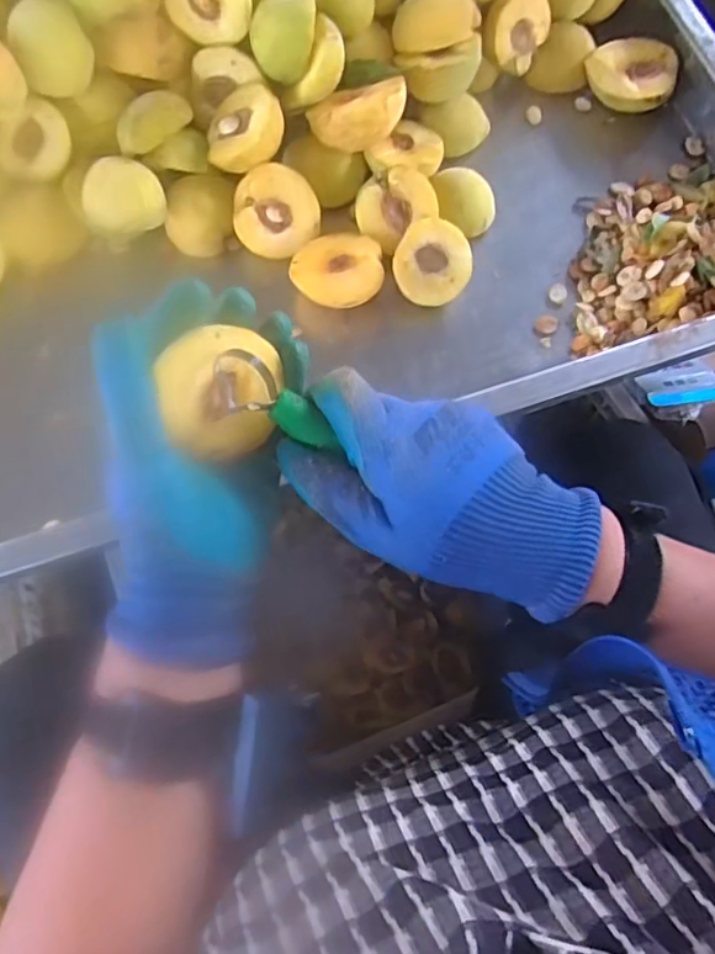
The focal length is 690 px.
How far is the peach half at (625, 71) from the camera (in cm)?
61.0
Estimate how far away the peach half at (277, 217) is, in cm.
55.8
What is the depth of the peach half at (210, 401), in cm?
33.7
